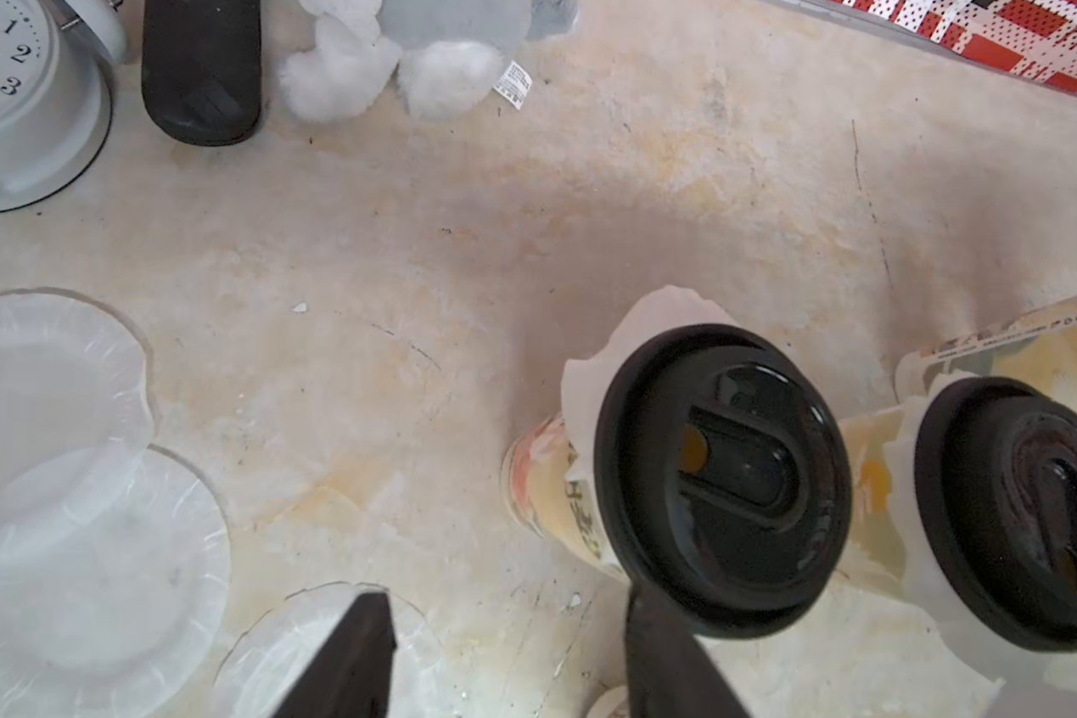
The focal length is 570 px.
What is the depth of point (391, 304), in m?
0.34
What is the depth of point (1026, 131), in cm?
56.9
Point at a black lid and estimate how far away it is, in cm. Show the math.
Pixel: (720, 462)
Edges: (601, 507), (845, 455)
Span in the image = sqrt((845 - 601)^2 + (507 - 455)^2) = 249 px
True span: about 8.0 cm
Depth = focal length * true span / span in the image = 570 * 8.0 / 249 = 18.3 cm
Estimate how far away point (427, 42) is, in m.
0.33
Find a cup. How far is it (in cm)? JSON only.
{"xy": [992, 533], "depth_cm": 19.1}
